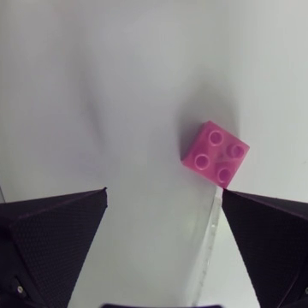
(1) Give your best guess for how wide the red brick located at (215, 153) is. Report lengths in cm. Leave out the unit.
Solution: 3.2
(2) Compute the depth of the red brick located at (215, 153) in camera coordinates. Report lengths in cm. Leave out the unit.
Solution: 11.3
